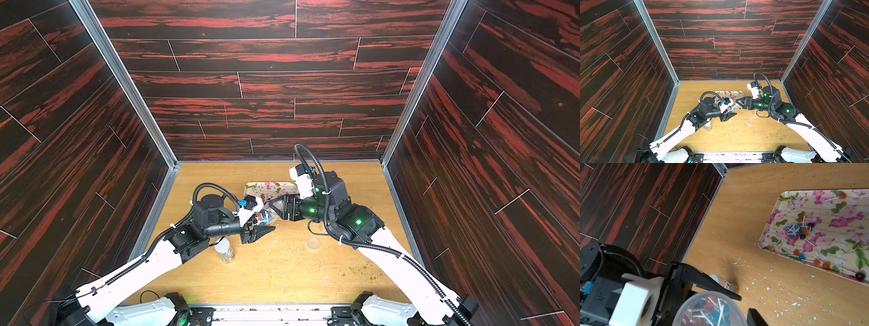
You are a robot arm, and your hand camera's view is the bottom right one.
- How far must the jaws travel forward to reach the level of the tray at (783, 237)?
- approximately 12.7 in
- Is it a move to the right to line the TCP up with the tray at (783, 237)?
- yes
